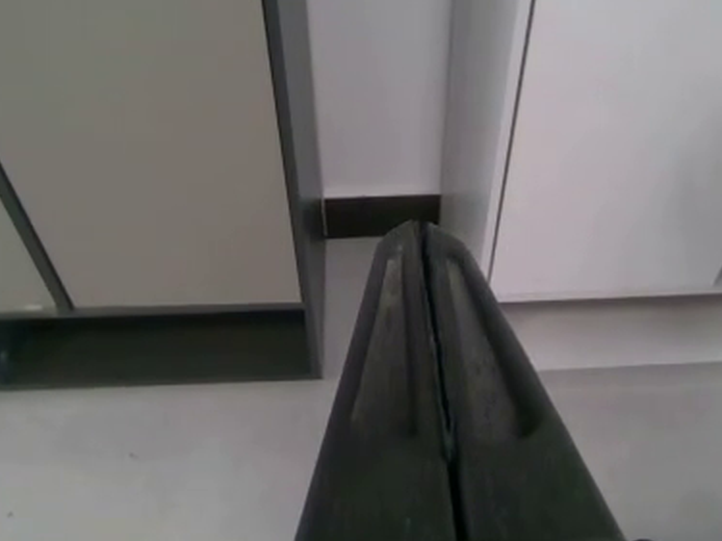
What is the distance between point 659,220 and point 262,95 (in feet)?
1.148

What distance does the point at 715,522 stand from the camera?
0.581m

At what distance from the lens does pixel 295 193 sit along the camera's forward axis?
0.513m

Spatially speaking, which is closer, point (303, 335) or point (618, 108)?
point (618, 108)

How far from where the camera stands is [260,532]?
1.900 ft

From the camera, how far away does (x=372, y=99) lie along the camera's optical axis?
720mm

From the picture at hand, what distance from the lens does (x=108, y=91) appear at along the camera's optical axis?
44.5 centimetres

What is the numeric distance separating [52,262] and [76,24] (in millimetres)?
226

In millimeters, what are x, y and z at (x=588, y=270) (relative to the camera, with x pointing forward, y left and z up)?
(578, -210, 0)

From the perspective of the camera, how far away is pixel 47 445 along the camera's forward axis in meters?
0.644

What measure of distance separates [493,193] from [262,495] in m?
0.356

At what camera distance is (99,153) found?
0.480m

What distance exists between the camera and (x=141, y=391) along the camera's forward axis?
68.4 centimetres

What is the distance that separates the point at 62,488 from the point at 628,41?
62.7cm

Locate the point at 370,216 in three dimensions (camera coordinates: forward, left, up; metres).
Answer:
(0.828, -0.014, 0.071)

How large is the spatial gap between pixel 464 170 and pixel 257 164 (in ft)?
0.724

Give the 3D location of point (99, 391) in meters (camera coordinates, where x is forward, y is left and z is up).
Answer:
(0.685, 0.282, -0.131)

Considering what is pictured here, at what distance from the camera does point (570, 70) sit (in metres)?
0.439

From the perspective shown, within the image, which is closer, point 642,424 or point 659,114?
point 659,114

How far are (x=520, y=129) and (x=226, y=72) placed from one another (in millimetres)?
219

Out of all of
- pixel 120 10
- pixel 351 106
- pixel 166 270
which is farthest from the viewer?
pixel 351 106

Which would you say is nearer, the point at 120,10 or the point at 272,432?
the point at 120,10

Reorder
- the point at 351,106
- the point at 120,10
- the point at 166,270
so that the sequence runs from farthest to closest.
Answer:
the point at 351,106 → the point at 166,270 → the point at 120,10
